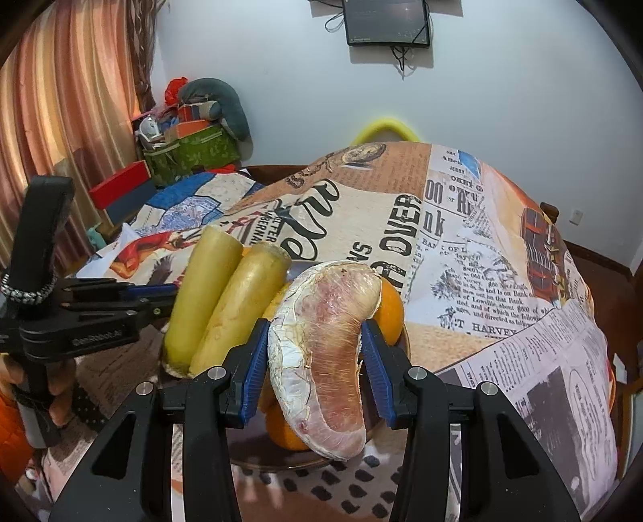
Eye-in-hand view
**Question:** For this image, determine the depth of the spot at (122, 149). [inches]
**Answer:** 45.8

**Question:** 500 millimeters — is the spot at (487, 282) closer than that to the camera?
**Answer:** yes

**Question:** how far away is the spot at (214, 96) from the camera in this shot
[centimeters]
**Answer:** 116.8

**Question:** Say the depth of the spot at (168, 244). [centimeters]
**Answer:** 30.9

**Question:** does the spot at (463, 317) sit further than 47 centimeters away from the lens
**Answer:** no

